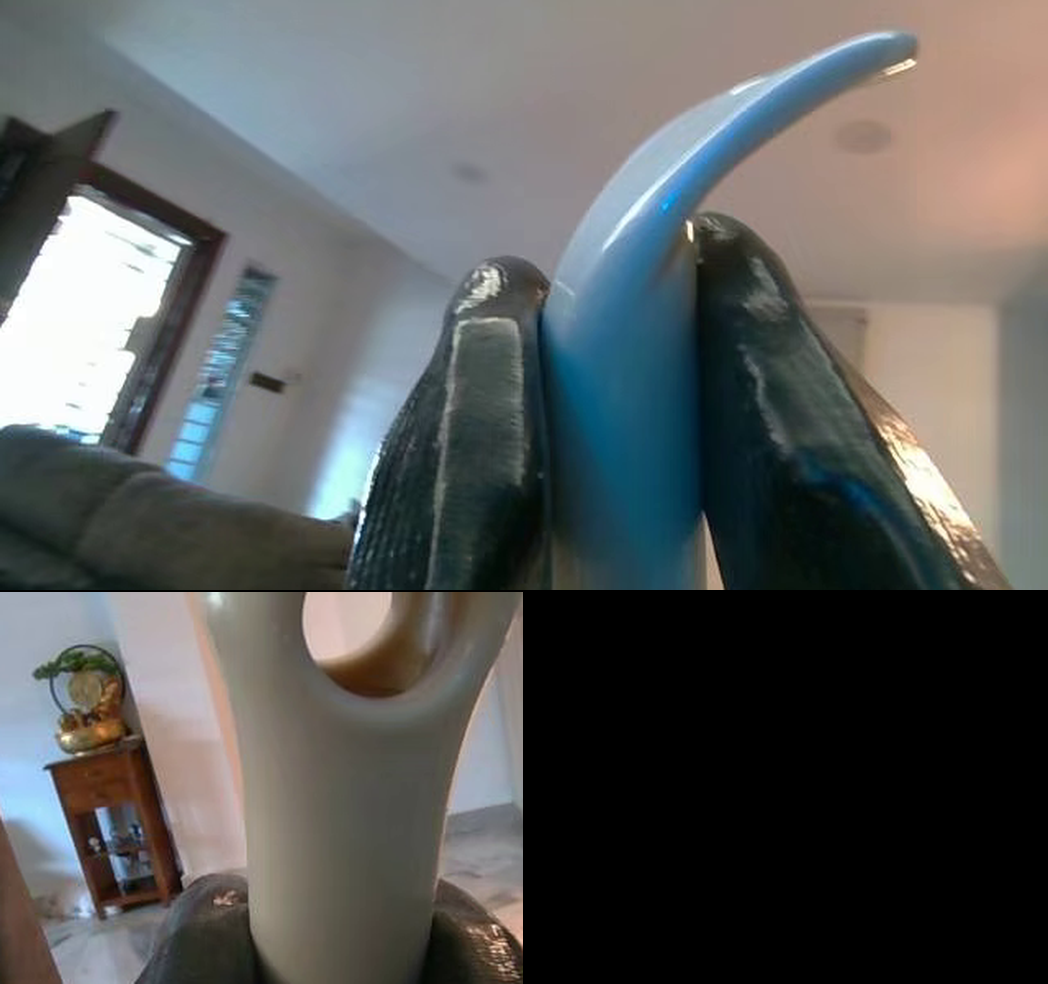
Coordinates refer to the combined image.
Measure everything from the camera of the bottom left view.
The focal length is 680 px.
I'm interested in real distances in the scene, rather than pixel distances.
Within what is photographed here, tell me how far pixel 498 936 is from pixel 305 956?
0.026m

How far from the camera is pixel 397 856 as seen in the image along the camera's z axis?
0.065 metres

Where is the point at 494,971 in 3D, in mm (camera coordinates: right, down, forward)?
(25, 20, 69)

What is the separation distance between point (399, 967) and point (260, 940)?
0.015m

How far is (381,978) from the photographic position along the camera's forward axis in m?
0.069

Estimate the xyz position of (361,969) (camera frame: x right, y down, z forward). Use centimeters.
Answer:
(1.0, 1.9, 6.8)

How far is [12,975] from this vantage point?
3.063ft

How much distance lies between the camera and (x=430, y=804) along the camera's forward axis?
66 millimetres

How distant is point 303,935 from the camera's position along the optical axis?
0.067 meters

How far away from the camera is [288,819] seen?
0.211 feet

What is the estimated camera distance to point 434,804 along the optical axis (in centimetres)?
6.7

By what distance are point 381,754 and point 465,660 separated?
0.52 inches

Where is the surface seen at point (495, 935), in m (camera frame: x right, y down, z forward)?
(0.028, 0.018, 0.079)

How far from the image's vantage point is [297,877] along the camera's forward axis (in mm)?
65

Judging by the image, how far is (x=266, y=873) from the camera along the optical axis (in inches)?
2.67
